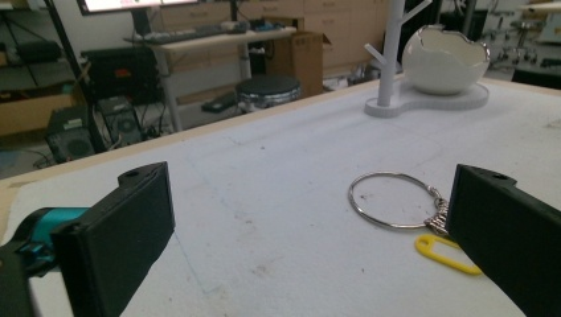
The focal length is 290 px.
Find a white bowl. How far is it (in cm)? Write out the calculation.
Pixel: (445, 61)
Edge pixels: (407, 46), (476, 79)
Span in pixels = √((476 − 407)² + (79 − 46)²) = 76 px
True span ≈ 12.3 cm
Distance = focal length × true span / span in pixels = 290 × 12.3 / 76 = 46.9 cm
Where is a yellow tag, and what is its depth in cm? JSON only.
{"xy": [425, 241], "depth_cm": 23.3}
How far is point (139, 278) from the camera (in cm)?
7.0
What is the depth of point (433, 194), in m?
0.283
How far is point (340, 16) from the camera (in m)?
2.820
